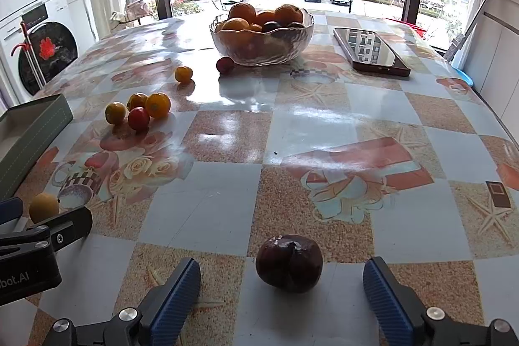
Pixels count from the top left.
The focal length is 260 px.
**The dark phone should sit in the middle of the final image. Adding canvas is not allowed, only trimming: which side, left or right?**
Left.

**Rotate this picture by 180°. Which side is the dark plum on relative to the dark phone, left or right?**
Right.

